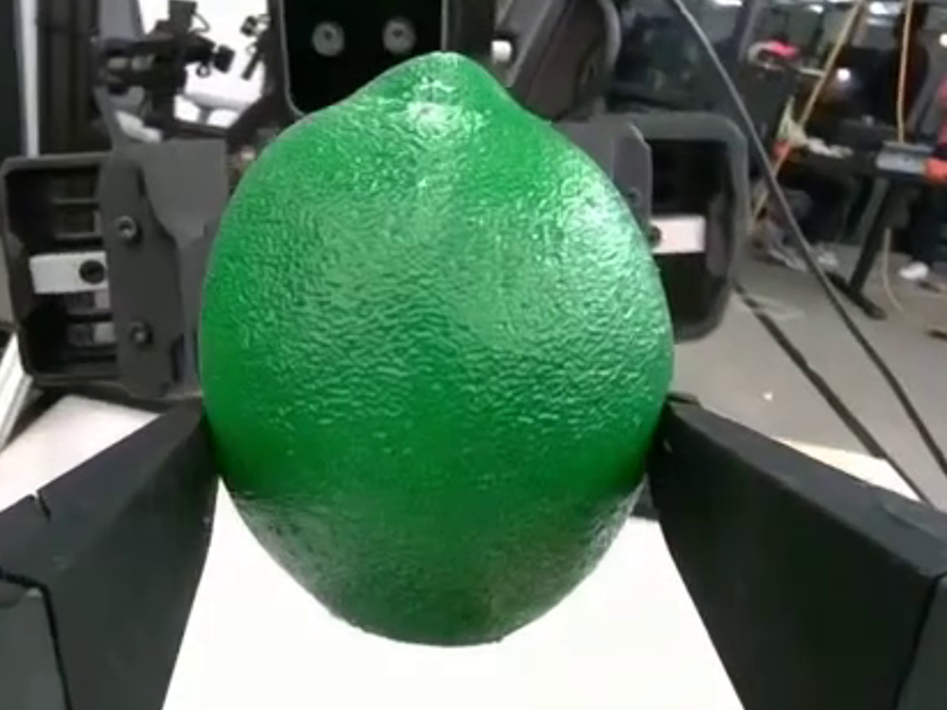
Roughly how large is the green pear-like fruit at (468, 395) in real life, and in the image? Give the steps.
True size ≈ 7.1 cm
Opposite edges: (249, 176), (612, 538)
Size in pixels = sqrt((612 - 249)^2 + (538 - 176)^2) = 513 px
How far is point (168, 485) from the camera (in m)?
0.08
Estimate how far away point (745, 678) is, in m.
0.08
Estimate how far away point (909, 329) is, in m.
3.71
